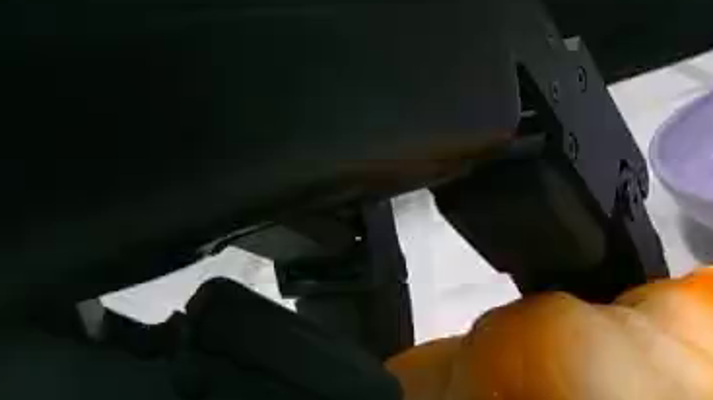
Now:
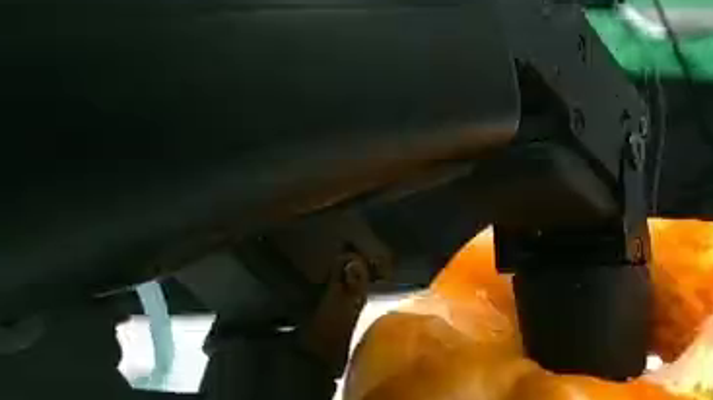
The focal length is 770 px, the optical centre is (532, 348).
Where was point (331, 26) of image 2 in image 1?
on the gripper
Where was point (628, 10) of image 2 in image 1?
out of view
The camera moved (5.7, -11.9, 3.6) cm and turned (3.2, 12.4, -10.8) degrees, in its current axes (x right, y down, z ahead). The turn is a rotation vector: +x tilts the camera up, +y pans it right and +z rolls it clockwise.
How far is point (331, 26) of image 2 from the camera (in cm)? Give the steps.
Same point in image 1: it moves with the camera, so can't triangulate
Depth by eye: about 6.8 cm
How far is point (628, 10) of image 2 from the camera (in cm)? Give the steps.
Same point in image 1: out of view, so can't triangulate
Depth by eye: about 100.8 cm
